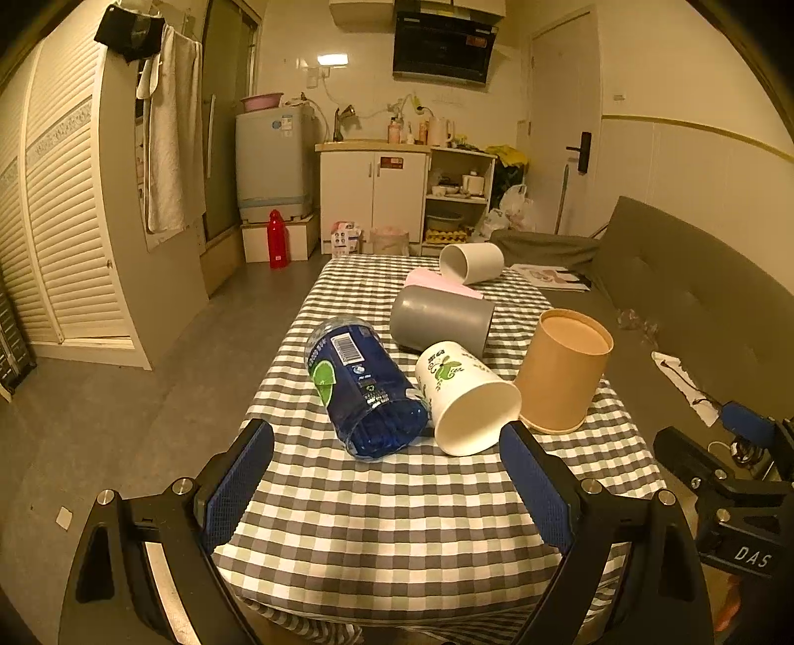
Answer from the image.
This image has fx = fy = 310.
Suppose something hits the brown paper cup located at (566, 370) on the side next to the blue plastic bottle located at (365, 387). Does the brown paper cup located at (566, 370) move left or right in the image? right
Treating the picture as a map oriented with south at the top, which is further south: the blue plastic bottle located at (365, 387) or the white cup located at (472, 263)? the white cup
In the camera image, the grey cup located at (439, 325) is absent from which side of the brown paper cup located at (566, 370): left or right? right
With +z pointing forward from the camera, does the blue plastic bottle located at (365, 387) have the lesser z coordinate compared with the grey cup located at (439, 325)? yes
